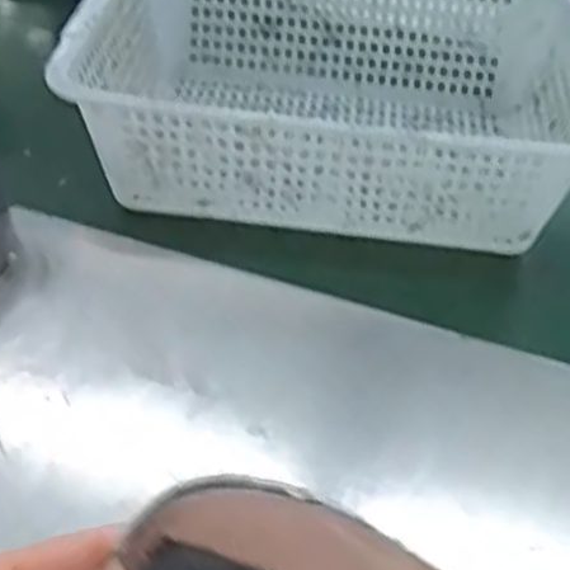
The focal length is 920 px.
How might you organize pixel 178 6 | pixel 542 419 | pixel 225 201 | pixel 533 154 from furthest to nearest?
pixel 178 6, pixel 225 201, pixel 533 154, pixel 542 419

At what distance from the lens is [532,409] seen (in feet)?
1.725

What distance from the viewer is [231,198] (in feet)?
2.220

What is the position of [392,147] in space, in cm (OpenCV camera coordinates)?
(7.2, -9.1, 62.0)

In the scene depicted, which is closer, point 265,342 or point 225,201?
point 265,342

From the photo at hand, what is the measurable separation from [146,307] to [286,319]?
8.8 centimetres

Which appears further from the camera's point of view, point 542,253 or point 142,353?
point 542,253

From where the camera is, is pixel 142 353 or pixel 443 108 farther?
pixel 443 108

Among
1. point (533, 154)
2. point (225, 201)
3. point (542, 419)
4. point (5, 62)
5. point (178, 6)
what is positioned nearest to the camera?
point (542, 419)

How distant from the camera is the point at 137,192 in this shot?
0.697 meters

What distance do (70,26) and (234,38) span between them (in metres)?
0.218

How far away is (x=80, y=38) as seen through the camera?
67.4 cm

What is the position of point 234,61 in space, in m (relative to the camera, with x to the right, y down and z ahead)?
(-0.048, -0.209, 0.877)

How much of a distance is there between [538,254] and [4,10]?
68.3 centimetres

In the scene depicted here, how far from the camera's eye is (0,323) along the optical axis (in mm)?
569

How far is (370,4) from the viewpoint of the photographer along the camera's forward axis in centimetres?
84.4

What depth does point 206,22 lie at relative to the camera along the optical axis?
0.863 metres

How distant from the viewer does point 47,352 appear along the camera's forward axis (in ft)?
1.784

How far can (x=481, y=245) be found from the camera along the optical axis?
0.686 meters

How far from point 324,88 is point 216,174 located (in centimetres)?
26.2

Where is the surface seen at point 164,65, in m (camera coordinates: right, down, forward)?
(-0.113, -0.205, 0.877)

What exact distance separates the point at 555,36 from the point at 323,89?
21.4cm

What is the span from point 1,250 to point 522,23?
502 millimetres
